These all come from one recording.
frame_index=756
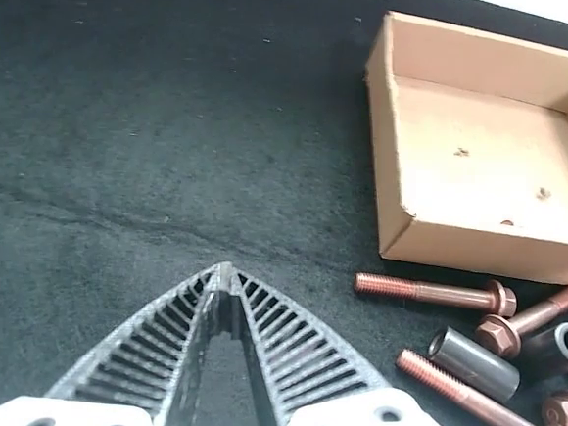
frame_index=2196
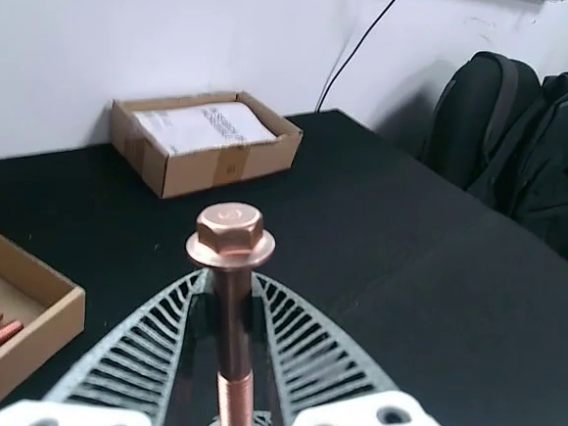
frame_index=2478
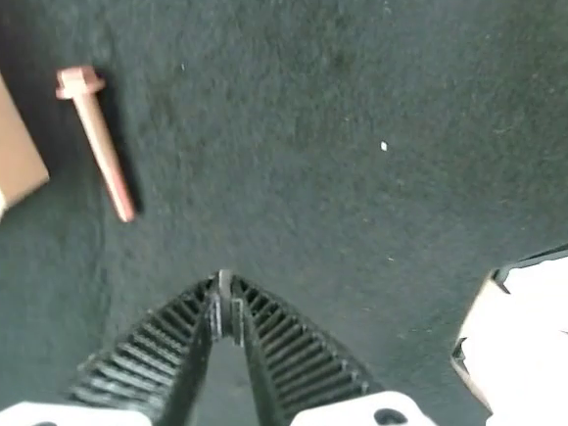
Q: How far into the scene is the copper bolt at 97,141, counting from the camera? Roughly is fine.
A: 21cm
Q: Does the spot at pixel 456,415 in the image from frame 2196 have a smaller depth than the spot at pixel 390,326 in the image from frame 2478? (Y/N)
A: N
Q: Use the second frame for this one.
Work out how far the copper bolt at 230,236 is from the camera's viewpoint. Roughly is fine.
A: 11cm
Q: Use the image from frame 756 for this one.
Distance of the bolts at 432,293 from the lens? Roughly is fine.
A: 21cm
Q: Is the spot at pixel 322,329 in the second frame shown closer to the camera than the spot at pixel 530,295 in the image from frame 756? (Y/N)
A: Y
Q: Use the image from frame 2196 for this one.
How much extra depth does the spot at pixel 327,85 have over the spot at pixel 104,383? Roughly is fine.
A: 73cm
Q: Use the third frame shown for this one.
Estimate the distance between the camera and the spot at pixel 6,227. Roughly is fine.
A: 24cm
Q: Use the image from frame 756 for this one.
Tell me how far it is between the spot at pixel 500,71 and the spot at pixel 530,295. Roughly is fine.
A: 16cm
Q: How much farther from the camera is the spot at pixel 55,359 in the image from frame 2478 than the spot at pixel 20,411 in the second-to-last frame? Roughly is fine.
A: 20cm
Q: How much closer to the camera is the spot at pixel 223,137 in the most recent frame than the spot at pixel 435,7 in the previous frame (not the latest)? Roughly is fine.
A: 69cm
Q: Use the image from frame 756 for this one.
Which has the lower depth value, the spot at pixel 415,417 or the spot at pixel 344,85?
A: The spot at pixel 415,417
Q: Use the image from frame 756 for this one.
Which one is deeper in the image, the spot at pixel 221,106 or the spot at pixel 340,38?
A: The spot at pixel 340,38
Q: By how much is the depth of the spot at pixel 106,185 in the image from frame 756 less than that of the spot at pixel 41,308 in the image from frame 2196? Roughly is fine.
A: 11cm
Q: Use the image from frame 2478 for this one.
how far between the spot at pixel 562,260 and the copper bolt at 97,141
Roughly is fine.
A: 24cm
